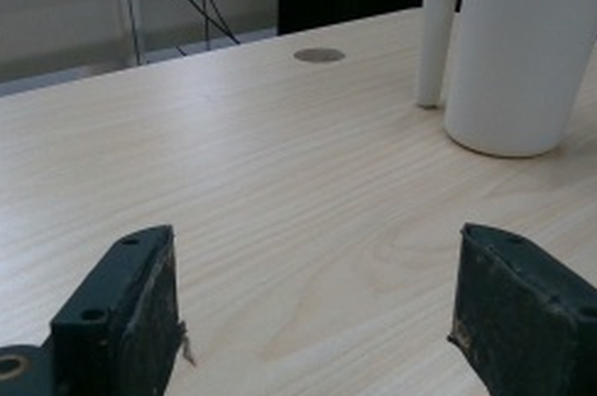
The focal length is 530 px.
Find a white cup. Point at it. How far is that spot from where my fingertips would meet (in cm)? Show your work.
Where the fingertips would meet: pixel (321, 260), depth ≈ 11.4 cm
White cup: pixel (534, 8), depth ≈ 25.8 cm
Ahead = object depth - fingertip depth = 25.8 - 11.4 = 14.4 cm
Right of the fingertips ≈ 11.7 cm
Down from the fingertips ≈ -11.4 cm
Straight-line distance = √(ahead² + right² + down²) = √(14.4² + 11.7² + (-11.4)²) = 21.8 cm
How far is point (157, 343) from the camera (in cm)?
9.1
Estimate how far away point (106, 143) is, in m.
0.335
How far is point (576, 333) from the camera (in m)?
0.069
